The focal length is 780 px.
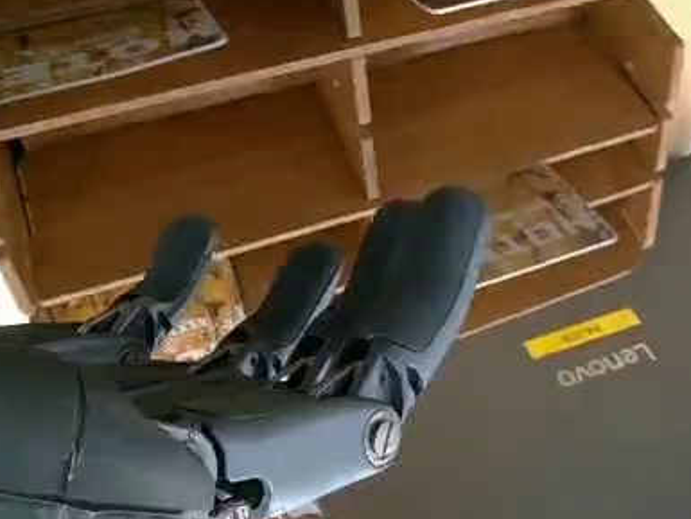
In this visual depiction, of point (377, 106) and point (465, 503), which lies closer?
point (377, 106)

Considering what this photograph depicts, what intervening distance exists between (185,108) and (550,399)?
27.5cm

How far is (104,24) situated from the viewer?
165mm

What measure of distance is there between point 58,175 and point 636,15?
188mm

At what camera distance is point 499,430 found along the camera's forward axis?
0.417 meters

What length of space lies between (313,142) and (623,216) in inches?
4.77

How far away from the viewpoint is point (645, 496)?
0.393 meters

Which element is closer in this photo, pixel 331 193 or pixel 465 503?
pixel 331 193

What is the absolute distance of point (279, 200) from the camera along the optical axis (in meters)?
0.230

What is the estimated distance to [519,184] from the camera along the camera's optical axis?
0.788 feet

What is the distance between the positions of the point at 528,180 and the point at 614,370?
9.21 inches

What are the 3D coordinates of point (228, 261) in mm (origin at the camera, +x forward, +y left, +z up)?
(239, 36, 0)

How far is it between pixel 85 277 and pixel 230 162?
0.055m

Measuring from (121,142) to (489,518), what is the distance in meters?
0.261

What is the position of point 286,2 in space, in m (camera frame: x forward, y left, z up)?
(0.204, 0.016, 0.069)

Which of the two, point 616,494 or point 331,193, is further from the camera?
point 616,494

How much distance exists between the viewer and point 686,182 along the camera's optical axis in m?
0.533

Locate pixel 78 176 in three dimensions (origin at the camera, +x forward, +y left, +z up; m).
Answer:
(0.228, 0.080, 0.025)

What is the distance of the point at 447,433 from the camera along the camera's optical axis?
41.5cm

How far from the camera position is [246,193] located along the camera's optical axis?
0.230 metres

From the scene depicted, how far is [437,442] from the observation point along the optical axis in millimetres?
413
